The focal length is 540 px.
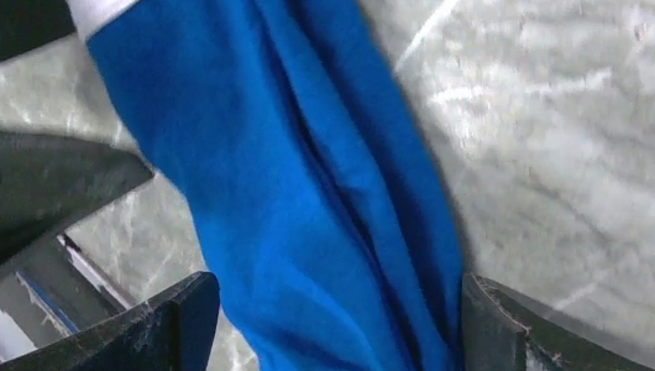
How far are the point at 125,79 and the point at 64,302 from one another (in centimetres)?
22.4

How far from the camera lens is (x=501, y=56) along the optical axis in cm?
12.8

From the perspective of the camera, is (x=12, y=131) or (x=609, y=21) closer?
(x=609, y=21)

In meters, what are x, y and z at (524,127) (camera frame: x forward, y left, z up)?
(0.128, -0.048, 0.014)

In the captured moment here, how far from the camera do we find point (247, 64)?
0.485 feet

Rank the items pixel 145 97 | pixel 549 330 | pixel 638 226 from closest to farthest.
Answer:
pixel 549 330 → pixel 638 226 → pixel 145 97

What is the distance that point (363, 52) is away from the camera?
145mm

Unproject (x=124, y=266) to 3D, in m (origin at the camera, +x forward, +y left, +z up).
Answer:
(0.277, 0.103, -0.042)

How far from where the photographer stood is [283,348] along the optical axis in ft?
0.538

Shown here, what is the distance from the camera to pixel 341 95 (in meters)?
0.146

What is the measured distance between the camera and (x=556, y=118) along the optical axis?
0.123 meters

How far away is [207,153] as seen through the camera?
6.43 inches

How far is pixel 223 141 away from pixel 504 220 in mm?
82

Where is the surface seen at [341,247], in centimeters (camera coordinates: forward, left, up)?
(14.3, -0.4, -1.7)

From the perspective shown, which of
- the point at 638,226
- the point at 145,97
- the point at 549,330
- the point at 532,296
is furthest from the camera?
the point at 145,97

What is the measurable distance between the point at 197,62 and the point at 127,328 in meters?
0.081

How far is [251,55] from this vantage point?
146 millimetres

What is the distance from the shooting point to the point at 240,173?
159 mm

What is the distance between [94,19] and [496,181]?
124 millimetres

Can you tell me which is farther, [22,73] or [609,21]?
[22,73]

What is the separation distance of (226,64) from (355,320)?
0.257ft

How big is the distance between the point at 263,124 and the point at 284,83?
0.013 meters
